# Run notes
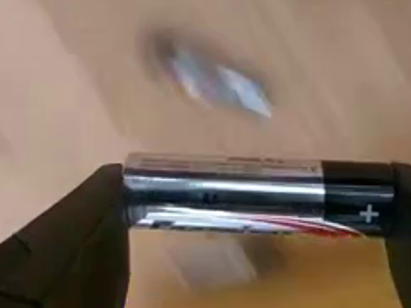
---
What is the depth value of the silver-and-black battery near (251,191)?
3.7 inches

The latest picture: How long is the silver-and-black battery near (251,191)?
1.8 inches

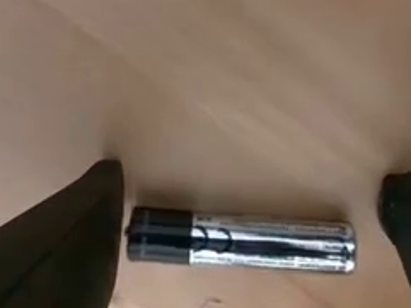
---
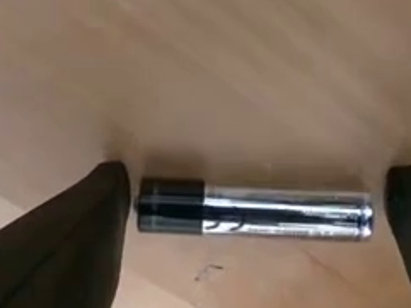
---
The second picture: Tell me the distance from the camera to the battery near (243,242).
4.0 inches

